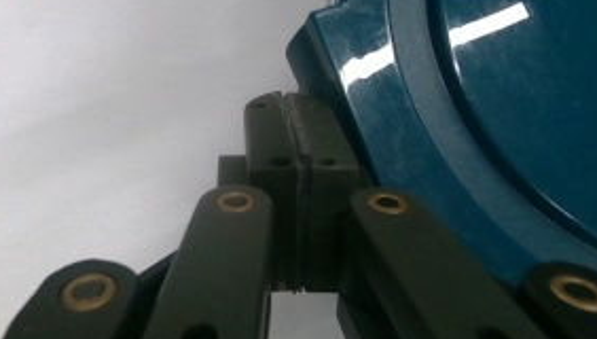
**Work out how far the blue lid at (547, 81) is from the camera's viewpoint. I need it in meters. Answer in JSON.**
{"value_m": 0.111}

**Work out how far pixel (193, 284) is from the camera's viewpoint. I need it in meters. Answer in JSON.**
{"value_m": 0.059}

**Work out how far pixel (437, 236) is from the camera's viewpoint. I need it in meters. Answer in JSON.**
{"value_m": 0.071}

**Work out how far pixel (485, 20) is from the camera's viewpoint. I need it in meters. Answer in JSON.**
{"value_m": 0.109}

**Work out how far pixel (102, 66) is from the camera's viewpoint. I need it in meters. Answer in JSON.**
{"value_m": 0.150}

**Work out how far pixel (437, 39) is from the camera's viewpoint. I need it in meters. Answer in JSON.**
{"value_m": 0.107}

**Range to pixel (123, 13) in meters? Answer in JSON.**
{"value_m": 0.155}

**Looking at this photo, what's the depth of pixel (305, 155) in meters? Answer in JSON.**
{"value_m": 0.089}

